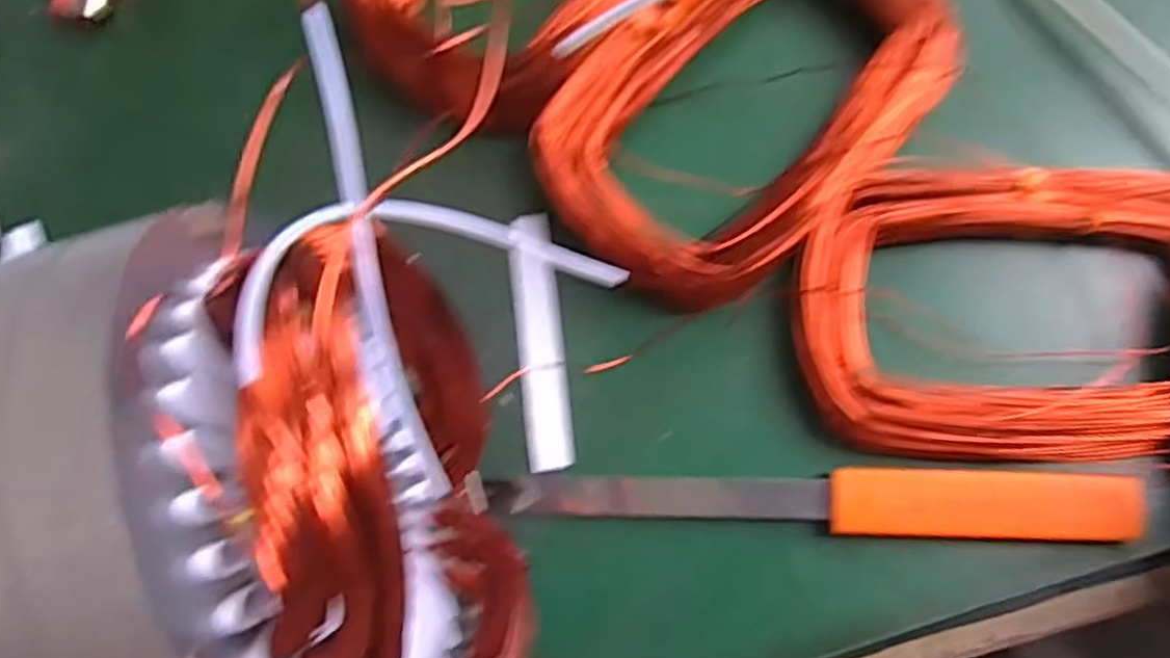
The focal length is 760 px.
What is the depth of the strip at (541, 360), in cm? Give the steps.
Opposite edges: (528, 215), (551, 473)
Physical span: about 11.0 cm
Span in pixels = sqrt((551 - 528)^2 + (473 - 215)^2) = 259 px
Depth = focal length * physical span / span in pixels = 760 * 11.0 / 259 = 32.3 cm
